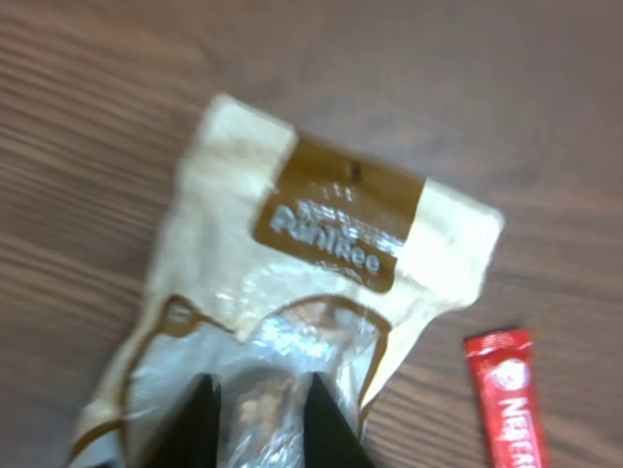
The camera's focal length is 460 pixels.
less depth (the spot at pixel (508,22) vs the spot at pixel (161,407)) - the spot at pixel (161,407)
farther object (the spot at pixel (84,435) | the spot at pixel (501,417)) - the spot at pixel (501,417)
the spot at pixel (501,417) to the spot at pixel (90,234) dist - 9 in
viewer distance to the spot at pixel (86,413) - 8 in
true distance the spot at pixel (508,22) to the spot at pixel (305,106) - 5 in
